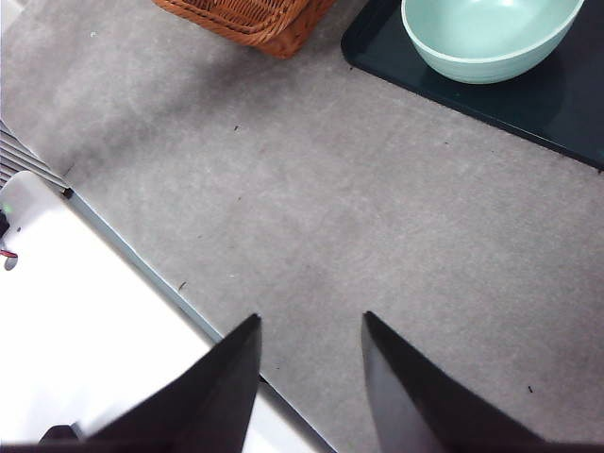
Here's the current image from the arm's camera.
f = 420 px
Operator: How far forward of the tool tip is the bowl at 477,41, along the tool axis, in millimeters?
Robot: ~271 millimeters.
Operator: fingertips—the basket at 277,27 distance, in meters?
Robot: ~0.301 meters.
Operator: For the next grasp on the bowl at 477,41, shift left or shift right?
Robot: Right.
